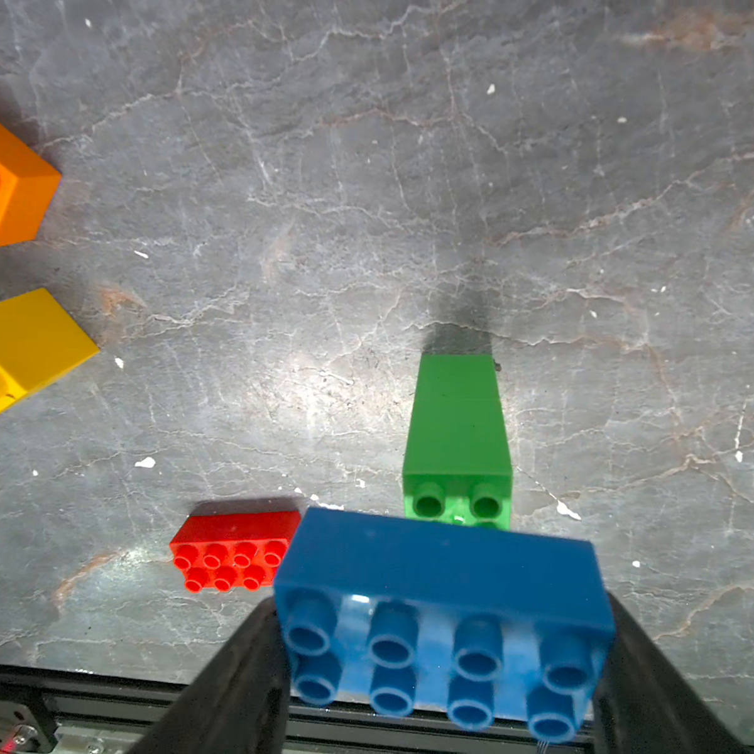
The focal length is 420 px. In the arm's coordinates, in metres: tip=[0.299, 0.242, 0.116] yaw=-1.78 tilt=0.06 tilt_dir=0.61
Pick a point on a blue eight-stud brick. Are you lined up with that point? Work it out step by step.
Blue eight-stud brick: pixel (444, 588)
Going straight down, the gripper lands at: (440, 617)
Gap right in the picture ≈ 0.001 m
Gap up in the picture ≈ 0.020 m
Picture right, in the arm's axes = (cos(yaw), sin(yaw)) = (cos(-1.78), sin(-1.78)) = (-0.208, -0.978)
Picture up, in the arm's axes = (-sin(yaw), cos(yaw)) = (0.978, -0.208)
Move = gap right × picture right + gap up × picture up = 0.001 × (-0.208, -0.978) + 0.020 × (0.978, -0.208) = (0.019, -0.005) m
New position = tip + move = (0.299, 0.242) + (0.019, -0.005) = (0.318, 0.237) m
Distance to move = √(0.019² + (-0.005)²) = 0.01965 m
Lined up (within 0.02 m)? 0.01965 < 0.02, so yes
